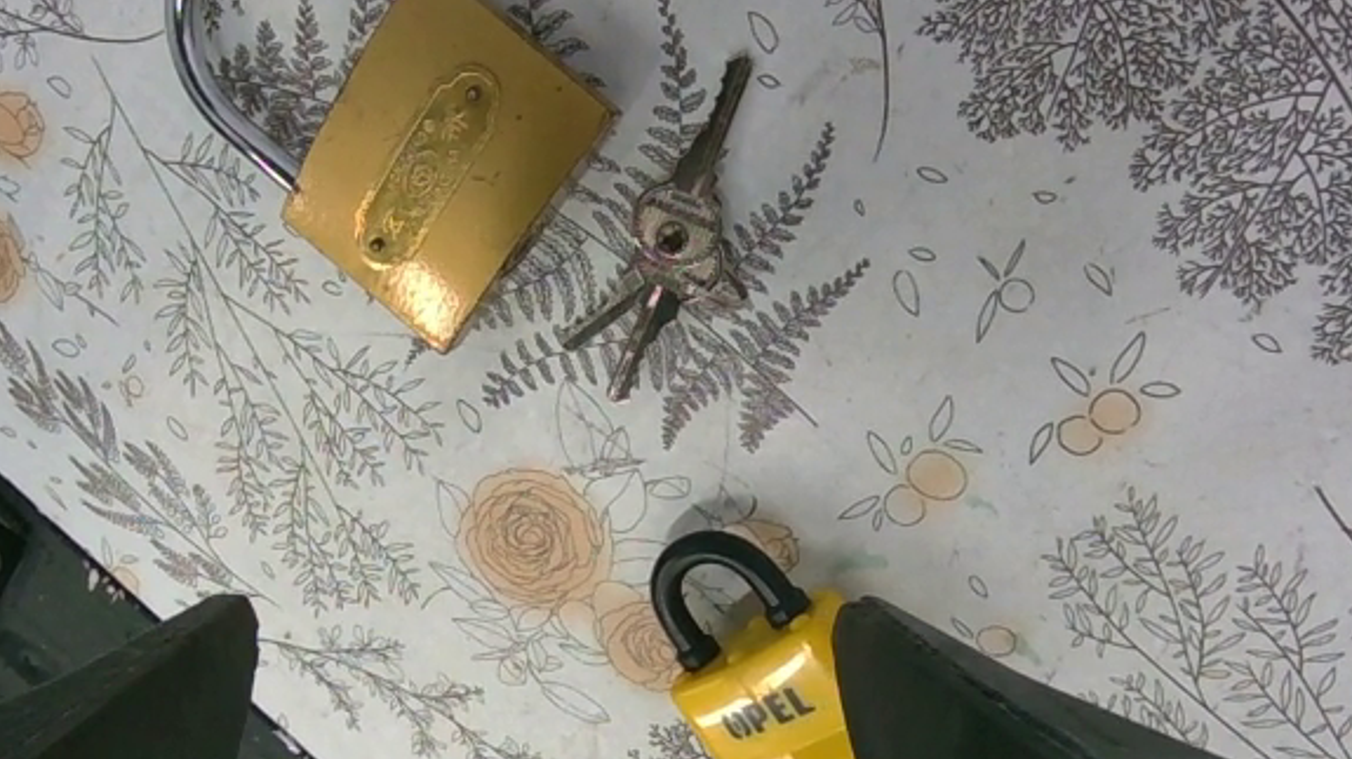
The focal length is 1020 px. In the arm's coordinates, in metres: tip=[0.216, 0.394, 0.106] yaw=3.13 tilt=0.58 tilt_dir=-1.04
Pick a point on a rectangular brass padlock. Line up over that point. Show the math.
Rectangular brass padlock: pixel (462, 132)
Spot straight below the gripper: (685, 418)
Offset right in the picture ≈ -0.045 m
Offset up in the picture ≈ 0.062 m
Picture right, in the arm's axes = (cos(yaw), sin(yaw)) = (cos(3.13), sin(3.13)) = (-1.000, 0.012)
Picture up, in the arm's axes = (-sin(yaw), cos(yaw)) = (-0.012, -1.000)
Move = offset right * picture right + offset up * picture up = -0.045 * (-1.000, 0.012) + 0.062 * (-0.012, -1.000) = (0.044, -0.063) m
New position = tip + move = (0.216, 0.394) + (0.044, -0.063) = (0.260, 0.331) m
Length of the move = sqrt(0.044^2 + (-0.063)^2) = 0.077 m
Lined up already (within 0.02 m)? 0.077 >= 0.02, so no
